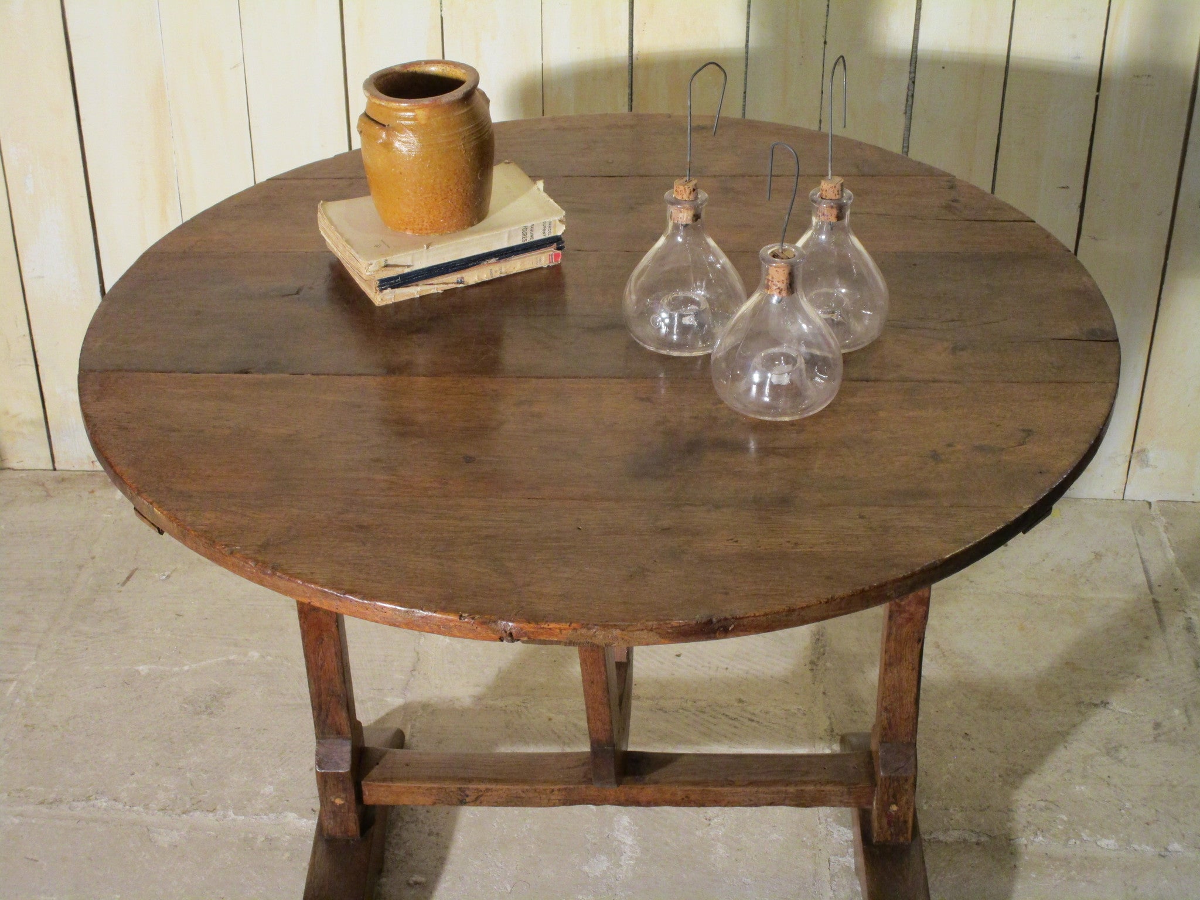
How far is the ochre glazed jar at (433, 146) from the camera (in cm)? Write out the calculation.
Edges: (425, 60), (425, 234)
Real size: about 16.8 cm
Size in the image = 234 - 60 = 174 px
Focal length: about 1250 px
Depth = focal length * real size / size in the image = 1250 * 16.8 / 174 = 120.7 cm
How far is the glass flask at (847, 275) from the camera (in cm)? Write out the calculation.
Edges: (811, 190), (869, 343)
Real size: about 14.9 cm
Size in the image = sqrt((869 - 811)^2 + (343 - 190)^2) = 164 px
Depth = focal length * real size / size in the image = 1250 * 14.9 / 164 = 113.6 cm
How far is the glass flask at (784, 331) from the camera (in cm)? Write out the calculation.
Edges: (777, 243), (777, 421)
Real size: about 14.6 cm
Size in the image = 421 - 243 = 178 px
Depth = focal length * real size / size in the image = 1250 * 14.6 / 178 = 102.5 cm
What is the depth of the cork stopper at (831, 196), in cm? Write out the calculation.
Edges: (831, 176), (831, 222)
Real size: about 4.2 cm
Size in the image = 222 - 176 = 46 px
Depth = focal length * real size / size in the image = 1250 * 4.2 / 46 = 114.1 cm
